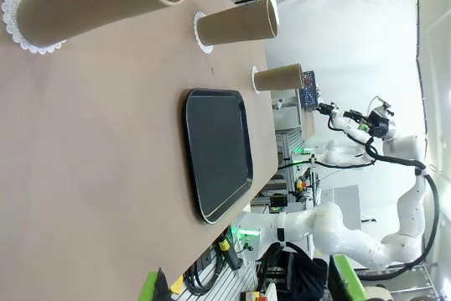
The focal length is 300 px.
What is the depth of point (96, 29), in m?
0.318
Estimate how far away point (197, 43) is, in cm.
59.1
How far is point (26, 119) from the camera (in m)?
0.226
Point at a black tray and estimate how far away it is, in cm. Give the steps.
Pixel: (218, 147)
Edges: (210, 90), (227, 210)
Apparent span = sqrt((227 - 210)^2 + (210 - 90)^2) = 121 px
True span ≈ 25.9 cm
Depth = focal length * true span / apparent span = 300 * 25.9 / 121 = 64.2 cm
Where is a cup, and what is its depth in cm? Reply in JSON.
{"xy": [251, 21], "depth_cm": 56.9}
